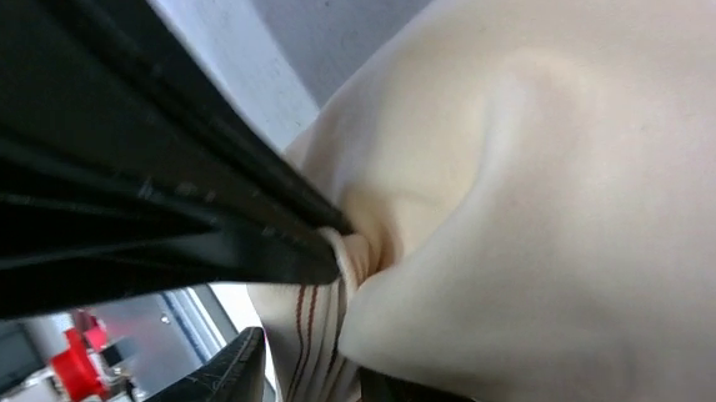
1. left or right to line up w/ the pale peach cloth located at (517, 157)?
right
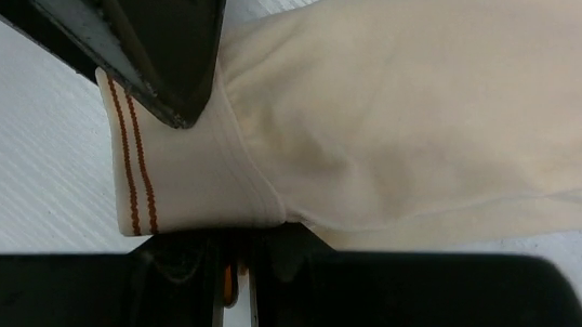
2. left or right to line up w/ the cloth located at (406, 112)?
right
